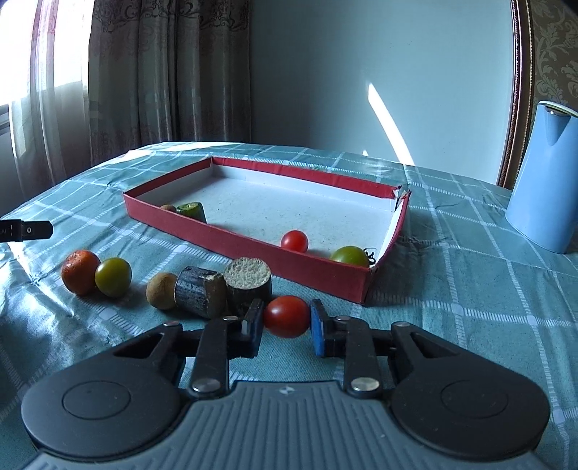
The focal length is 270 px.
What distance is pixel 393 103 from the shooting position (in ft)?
2.99

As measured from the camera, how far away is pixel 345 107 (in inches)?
41.05

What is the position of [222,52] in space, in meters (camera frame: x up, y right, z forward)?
(0.893, -0.301, 1.026)

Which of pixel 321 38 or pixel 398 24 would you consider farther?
pixel 321 38

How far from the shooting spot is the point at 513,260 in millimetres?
250

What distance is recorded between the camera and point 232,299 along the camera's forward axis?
17.7 centimetres

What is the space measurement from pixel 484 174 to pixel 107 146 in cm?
144.1

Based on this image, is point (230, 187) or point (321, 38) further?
point (321, 38)

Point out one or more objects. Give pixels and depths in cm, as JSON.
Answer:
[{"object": "red tray", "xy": [289, 253], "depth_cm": 20.4}, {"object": "red tomato", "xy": [286, 315], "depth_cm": 12.4}]

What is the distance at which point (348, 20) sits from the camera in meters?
0.83

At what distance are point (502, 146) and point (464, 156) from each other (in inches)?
6.62

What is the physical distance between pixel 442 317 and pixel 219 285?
17.2 centimetres

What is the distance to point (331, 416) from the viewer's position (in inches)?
1.83

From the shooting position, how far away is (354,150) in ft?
3.65

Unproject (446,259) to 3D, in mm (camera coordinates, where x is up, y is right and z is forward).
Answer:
(-19, 169, 250)

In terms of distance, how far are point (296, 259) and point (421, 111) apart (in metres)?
0.97

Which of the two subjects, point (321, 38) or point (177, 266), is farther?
point (321, 38)

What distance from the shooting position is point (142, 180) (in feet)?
1.47
